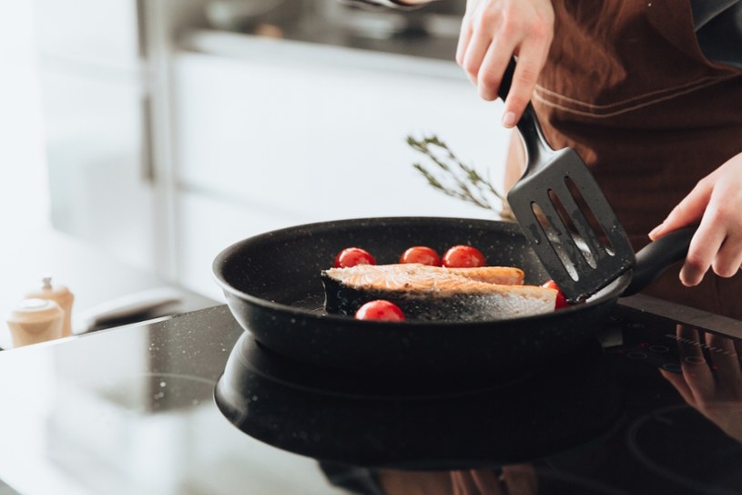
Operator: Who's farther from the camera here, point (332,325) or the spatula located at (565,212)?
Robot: the spatula located at (565,212)
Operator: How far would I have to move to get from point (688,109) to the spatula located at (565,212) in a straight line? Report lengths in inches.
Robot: 11.0 inches
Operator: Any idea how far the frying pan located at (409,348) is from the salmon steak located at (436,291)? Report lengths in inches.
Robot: 4.7 inches
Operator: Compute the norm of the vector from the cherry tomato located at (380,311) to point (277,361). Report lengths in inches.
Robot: 2.9 inches
